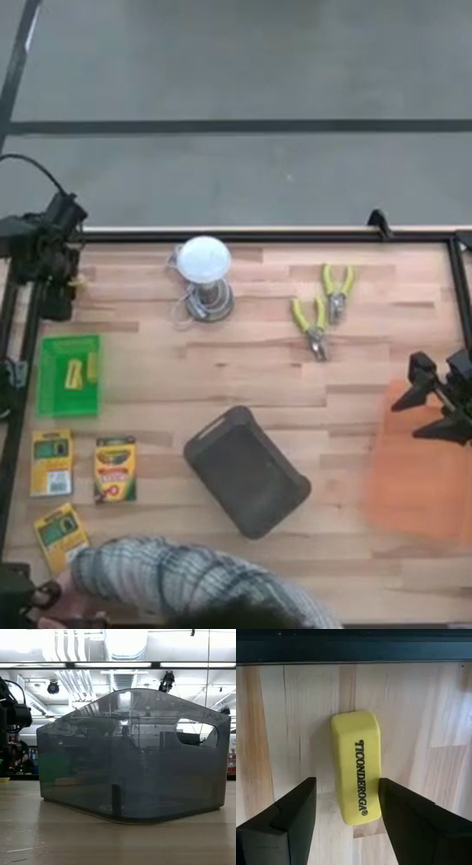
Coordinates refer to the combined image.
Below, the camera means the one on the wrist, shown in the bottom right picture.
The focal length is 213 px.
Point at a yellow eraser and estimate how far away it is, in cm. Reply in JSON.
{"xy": [356, 769], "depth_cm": 10.5}
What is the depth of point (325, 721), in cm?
10.9
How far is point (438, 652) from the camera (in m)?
0.095
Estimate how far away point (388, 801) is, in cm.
9.1
